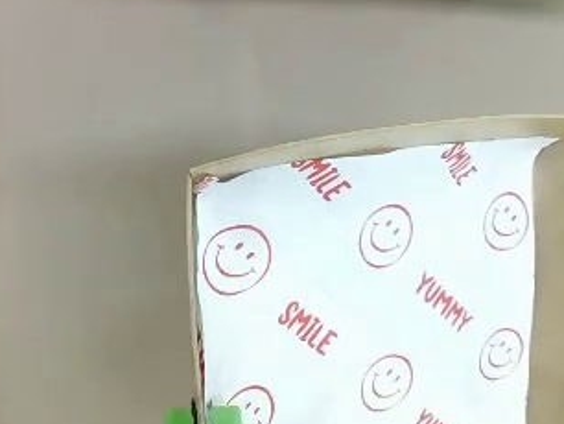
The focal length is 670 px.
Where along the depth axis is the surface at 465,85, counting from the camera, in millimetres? 408 mm
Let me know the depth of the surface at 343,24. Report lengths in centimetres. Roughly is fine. 39 cm
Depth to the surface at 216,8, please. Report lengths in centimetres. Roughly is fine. 38 cm
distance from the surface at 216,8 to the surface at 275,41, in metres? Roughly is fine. 0.04 m
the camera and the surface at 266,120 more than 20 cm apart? yes
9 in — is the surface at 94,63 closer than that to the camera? no
